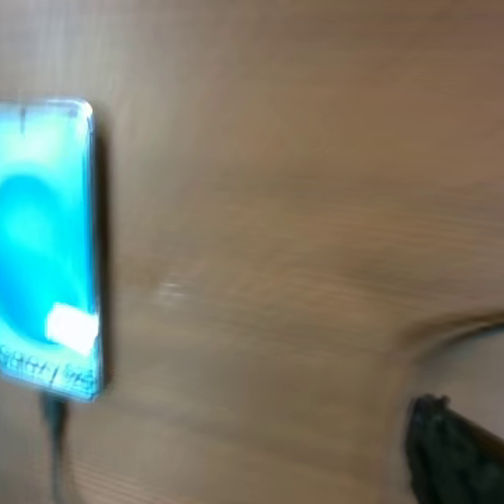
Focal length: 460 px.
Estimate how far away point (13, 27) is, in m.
0.207
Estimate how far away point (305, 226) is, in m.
0.191
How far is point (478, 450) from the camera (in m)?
0.071
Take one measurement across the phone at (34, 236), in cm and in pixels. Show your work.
Real size ≈ 15.2 cm
Edge pixels: (30, 103), (40, 387)
Size in pixels = sqrt((40 - 30)^2 + (387 - 103)^2) = 284 px
